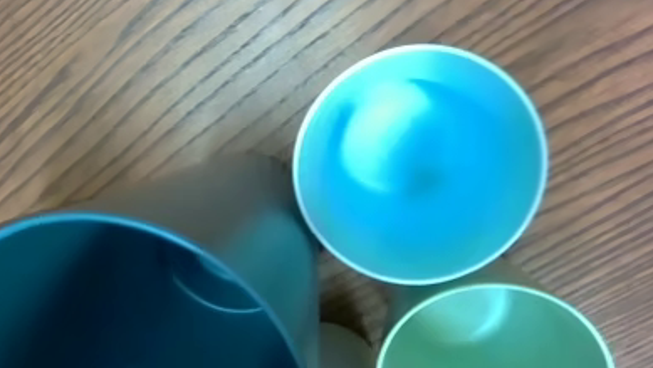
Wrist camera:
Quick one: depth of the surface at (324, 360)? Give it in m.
0.222 m.
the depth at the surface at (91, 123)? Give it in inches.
10.3 in.
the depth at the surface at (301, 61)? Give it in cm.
25.3 cm.
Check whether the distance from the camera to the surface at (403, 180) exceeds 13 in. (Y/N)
N.
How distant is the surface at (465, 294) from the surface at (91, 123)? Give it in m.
0.202 m.
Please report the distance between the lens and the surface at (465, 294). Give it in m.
0.268 m.
